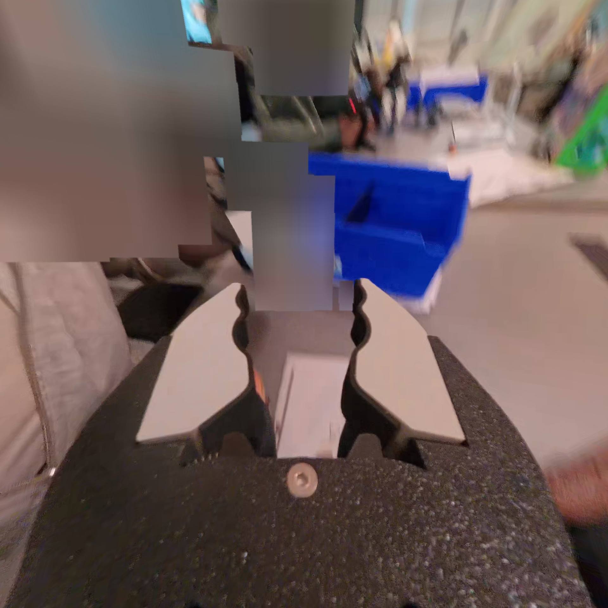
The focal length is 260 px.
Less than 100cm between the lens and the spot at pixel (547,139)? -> Yes.
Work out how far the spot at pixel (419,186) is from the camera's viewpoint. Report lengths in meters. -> Approximately 0.417m.
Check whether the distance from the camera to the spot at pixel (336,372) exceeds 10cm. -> Yes.
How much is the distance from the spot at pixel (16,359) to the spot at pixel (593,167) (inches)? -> Approximately 38.4in.
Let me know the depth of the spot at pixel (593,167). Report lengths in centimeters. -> Approximately 55.3cm.
